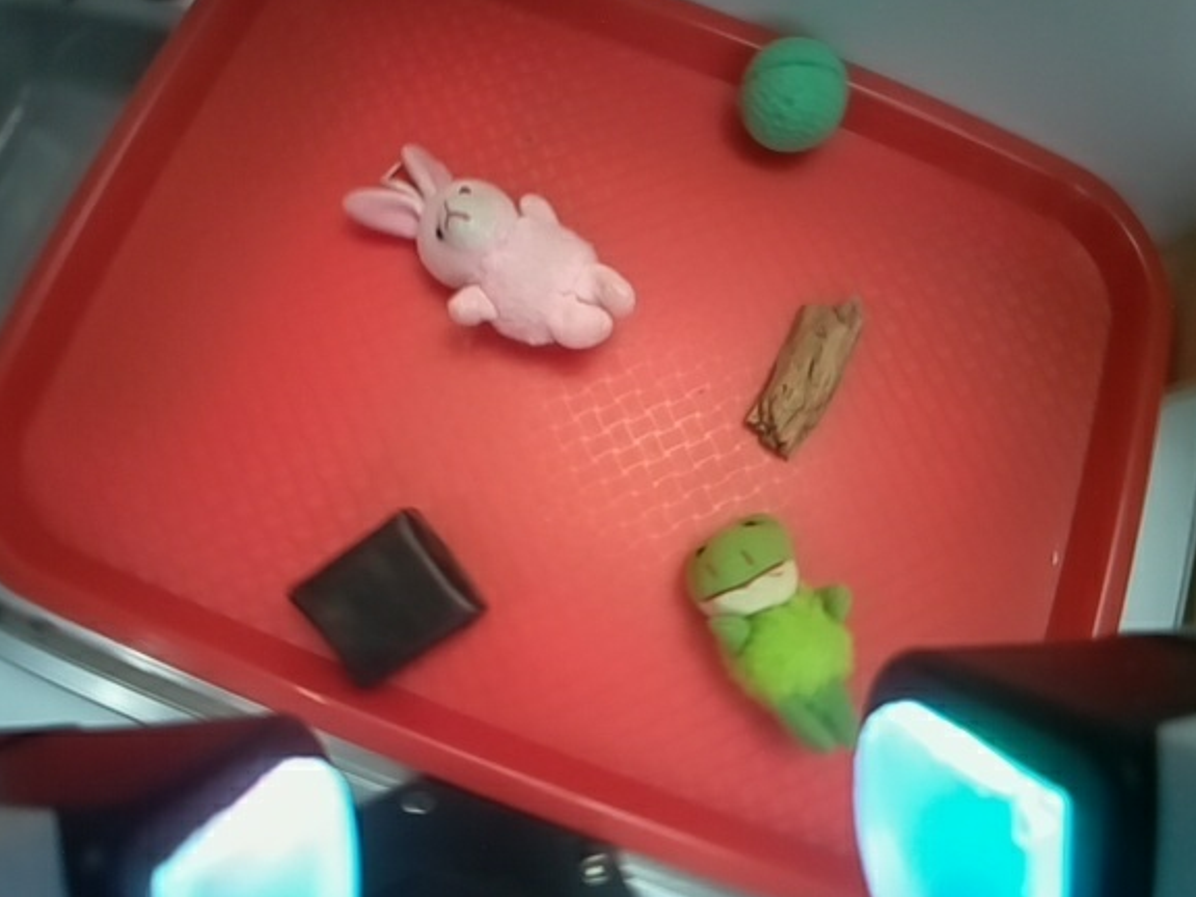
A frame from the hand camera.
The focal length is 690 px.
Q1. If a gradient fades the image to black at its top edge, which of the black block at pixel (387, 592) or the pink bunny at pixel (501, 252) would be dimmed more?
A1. the pink bunny

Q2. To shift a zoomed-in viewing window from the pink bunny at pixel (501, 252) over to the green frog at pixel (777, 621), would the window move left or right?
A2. right

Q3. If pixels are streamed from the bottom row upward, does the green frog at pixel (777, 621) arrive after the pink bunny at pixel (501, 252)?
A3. no

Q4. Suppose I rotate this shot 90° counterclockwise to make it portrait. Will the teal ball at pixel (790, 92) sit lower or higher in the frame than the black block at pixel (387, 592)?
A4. higher

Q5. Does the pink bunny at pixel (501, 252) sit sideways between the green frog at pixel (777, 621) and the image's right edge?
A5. no

